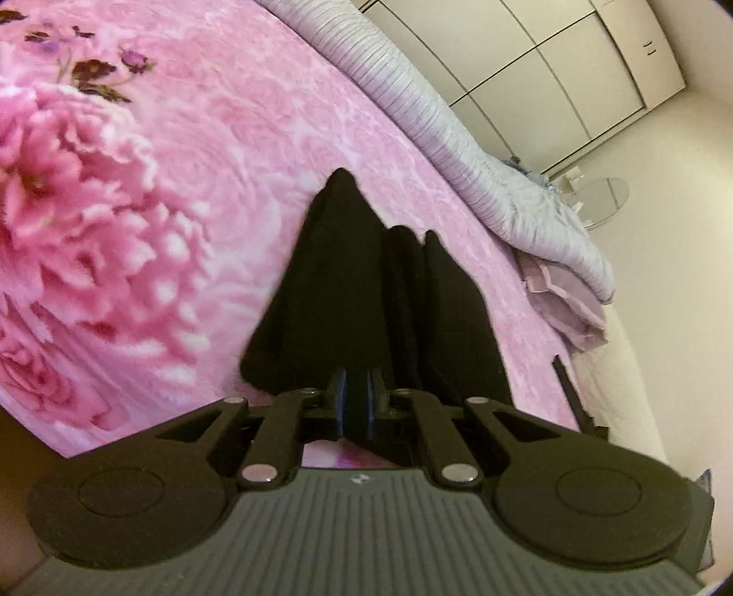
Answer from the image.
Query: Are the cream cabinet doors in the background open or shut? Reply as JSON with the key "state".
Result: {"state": "shut"}
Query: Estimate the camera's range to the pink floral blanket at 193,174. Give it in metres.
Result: 0.212 meters
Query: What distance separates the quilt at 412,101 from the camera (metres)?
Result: 0.755 meters
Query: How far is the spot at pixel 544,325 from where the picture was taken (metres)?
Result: 1.035 meters
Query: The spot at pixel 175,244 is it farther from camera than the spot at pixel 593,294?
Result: No
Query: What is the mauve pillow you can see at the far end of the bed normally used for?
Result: Resting the head on
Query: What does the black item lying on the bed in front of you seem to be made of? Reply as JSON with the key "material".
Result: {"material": "fabric"}
